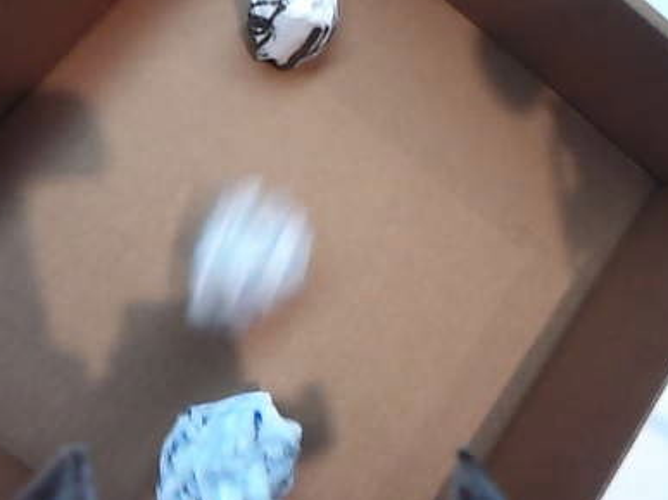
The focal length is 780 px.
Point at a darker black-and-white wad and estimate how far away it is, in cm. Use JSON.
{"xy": [292, 14], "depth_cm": 23.2}
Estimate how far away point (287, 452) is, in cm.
21.2
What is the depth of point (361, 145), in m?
0.257
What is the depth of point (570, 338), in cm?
25.6
